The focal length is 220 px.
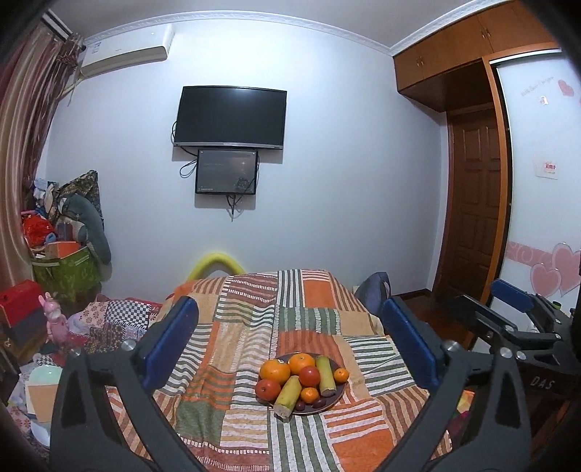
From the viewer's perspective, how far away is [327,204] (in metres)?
1.598

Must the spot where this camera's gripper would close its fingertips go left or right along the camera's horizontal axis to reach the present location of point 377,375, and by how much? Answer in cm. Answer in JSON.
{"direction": "right", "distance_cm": 20.3}

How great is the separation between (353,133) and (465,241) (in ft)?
4.705

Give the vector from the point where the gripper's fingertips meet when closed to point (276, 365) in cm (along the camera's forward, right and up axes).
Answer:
(28.6, -3.1, -24.3)

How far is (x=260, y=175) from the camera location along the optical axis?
4.726 feet

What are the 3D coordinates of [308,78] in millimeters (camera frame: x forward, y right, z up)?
(1378, 124, 1163)

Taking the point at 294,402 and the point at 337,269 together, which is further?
the point at 337,269

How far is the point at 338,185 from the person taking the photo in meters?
1.593

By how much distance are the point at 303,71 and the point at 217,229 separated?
4.345ft

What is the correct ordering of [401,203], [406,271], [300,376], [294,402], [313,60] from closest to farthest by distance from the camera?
[294,402]
[300,376]
[313,60]
[401,203]
[406,271]

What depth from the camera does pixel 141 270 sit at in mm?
1331

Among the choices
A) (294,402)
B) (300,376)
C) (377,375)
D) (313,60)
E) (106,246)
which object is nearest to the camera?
(294,402)

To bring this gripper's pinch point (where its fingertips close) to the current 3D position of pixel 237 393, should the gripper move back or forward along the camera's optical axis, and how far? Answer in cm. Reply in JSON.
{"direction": "forward", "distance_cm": 23.6}

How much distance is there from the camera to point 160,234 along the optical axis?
1332mm

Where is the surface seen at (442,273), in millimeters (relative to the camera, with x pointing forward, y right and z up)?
(1904, 1551, -398)

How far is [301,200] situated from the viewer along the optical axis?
1.544 meters

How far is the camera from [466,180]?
5.216ft

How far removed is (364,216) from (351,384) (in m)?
1.452

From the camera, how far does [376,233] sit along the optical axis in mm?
1759

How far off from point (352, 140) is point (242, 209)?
96.4 centimetres

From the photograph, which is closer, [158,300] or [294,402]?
[294,402]

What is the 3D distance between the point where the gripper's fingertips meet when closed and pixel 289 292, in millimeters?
702

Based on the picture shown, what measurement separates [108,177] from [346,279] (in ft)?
6.561

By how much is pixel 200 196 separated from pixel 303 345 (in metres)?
1.157

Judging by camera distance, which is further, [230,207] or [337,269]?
[337,269]

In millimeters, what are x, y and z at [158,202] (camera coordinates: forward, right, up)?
(1293, -882, 211)

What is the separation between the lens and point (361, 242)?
173.4 cm
